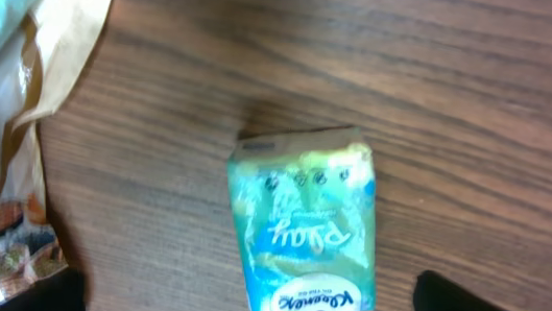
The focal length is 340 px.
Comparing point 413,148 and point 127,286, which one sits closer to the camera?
point 413,148

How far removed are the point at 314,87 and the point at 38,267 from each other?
14.0 centimetres

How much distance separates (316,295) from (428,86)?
3.52 inches

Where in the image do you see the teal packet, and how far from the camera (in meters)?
[305, 226], 0.108 meters

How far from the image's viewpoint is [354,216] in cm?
10.9

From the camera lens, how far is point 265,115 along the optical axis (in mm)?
138

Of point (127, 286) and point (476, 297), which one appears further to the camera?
point (127, 286)

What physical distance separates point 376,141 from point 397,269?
6.6 centimetres

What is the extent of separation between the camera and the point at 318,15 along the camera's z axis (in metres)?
0.126

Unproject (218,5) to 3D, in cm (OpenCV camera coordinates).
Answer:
(-2.1, -5.5, 12.4)

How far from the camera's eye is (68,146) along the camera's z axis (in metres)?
0.141

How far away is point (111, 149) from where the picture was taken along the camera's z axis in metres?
0.142

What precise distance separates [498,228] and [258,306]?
11.5 cm

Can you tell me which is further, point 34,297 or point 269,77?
point 269,77

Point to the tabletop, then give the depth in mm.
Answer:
[511, 100], 137 mm

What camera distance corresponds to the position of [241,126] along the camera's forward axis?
139 mm

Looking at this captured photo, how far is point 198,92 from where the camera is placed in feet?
0.441

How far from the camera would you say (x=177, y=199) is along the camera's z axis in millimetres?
150

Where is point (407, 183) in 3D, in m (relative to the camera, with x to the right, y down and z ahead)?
(0.056, 0.012, 0.148)
